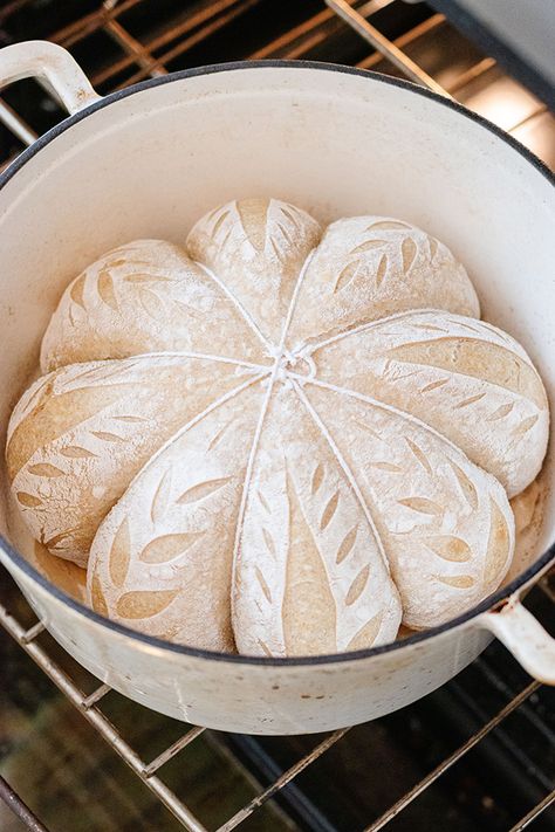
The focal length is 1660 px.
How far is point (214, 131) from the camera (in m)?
0.74
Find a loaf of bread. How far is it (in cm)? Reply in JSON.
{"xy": [279, 433], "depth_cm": 64.9}
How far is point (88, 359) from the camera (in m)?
0.70
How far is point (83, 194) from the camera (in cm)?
72.9
